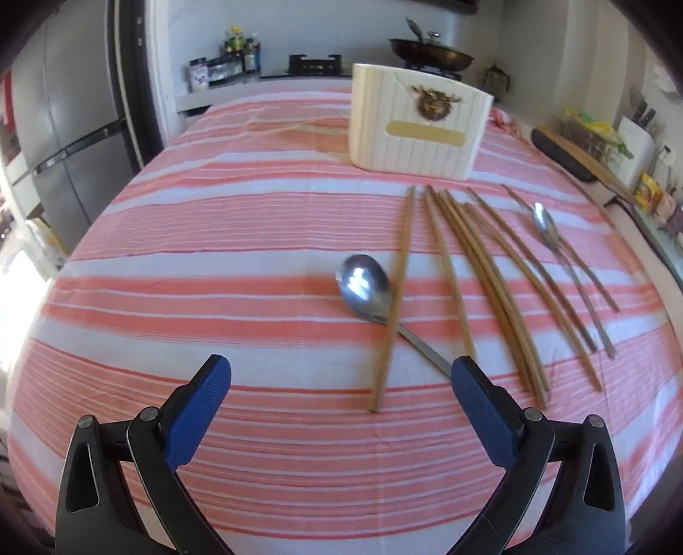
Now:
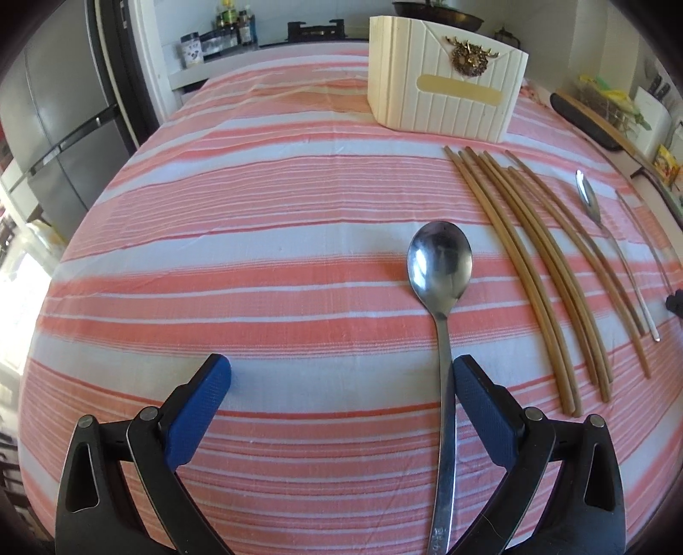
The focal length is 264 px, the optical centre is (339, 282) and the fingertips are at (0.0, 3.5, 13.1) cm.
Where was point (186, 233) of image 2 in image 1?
[183, 249]
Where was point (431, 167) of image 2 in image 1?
[391, 204]
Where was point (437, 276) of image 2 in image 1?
[376, 293]
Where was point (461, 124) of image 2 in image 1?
[426, 164]
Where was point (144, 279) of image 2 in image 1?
[146, 282]
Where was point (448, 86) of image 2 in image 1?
[415, 131]
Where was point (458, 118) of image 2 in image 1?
[423, 159]
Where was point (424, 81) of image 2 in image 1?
[392, 127]
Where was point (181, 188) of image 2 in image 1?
[180, 211]
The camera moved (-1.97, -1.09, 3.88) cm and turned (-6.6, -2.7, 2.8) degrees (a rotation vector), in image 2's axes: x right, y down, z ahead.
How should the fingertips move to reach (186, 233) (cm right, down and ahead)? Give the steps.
In image 1: (183, 249)
Lens distortion: too large to triangulate
Depth ~ 15.8 cm
Right of the camera ~ -10.5 cm
Down from the camera ~ -3.4 cm
Offset = (right, down, depth) - fingertips = (-10.5, -3.4, 15.8) - (0.0, 3.5, 13.1) = (-10.5, -6.9, 2.7) cm
Between the fingers? no
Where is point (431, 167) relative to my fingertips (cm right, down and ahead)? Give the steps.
In image 1: (391, 204)
Lens distortion: too large to triangulate
Depth ~ 19.5 cm
Right of the camera ~ 7.7 cm
Down from the camera ~ -9.6 cm
Offset = (right, down, depth) - fingertips = (7.7, -9.6, 19.5) - (0.0, 3.5, 13.1) = (7.7, -13.1, 6.4) cm
Between the fingers? no
